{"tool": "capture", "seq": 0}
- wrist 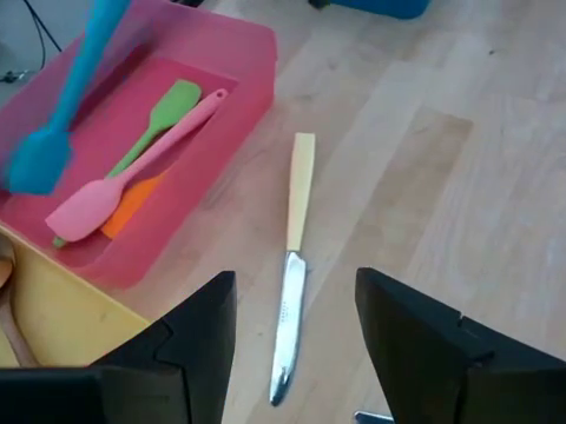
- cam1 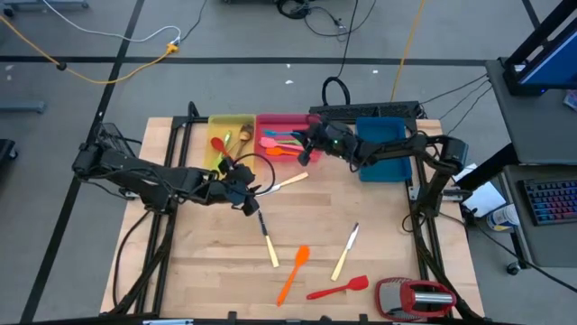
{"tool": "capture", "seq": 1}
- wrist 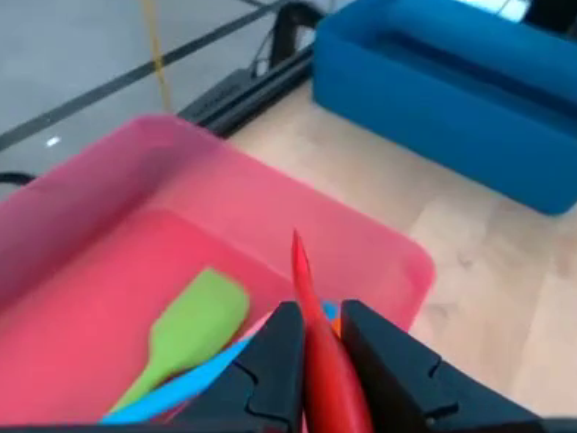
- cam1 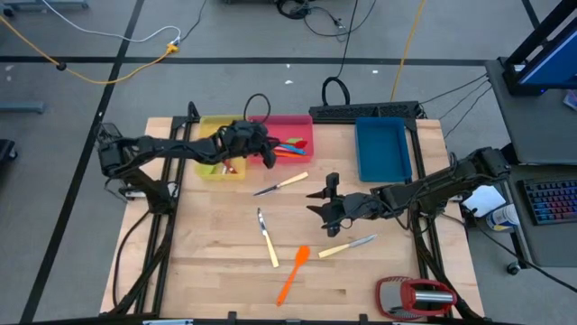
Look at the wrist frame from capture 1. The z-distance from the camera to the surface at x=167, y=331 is 24.5 centimetres.
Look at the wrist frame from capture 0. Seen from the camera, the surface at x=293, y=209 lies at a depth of 30.6 centimetres.
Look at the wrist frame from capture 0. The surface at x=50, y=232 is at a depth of 32.4 centimetres.
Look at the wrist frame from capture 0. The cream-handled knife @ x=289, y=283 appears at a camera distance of 28.0 centimetres.
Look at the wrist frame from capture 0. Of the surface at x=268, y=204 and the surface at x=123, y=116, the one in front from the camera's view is the surface at x=268, y=204.
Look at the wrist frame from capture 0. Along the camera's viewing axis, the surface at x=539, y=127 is 33.5 centimetres out.
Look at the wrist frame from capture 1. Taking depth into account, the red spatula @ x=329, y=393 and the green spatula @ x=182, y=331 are 18.6 centimetres apart.
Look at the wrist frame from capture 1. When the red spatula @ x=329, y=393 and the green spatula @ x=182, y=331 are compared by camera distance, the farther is the green spatula.
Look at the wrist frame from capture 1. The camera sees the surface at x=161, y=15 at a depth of 236.1 centimetres.
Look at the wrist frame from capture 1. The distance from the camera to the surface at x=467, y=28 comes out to 48.7 centimetres.
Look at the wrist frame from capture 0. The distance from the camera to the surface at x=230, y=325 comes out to 9.2 centimetres.
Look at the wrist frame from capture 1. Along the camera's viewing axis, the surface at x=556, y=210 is 37.5 centimetres out.
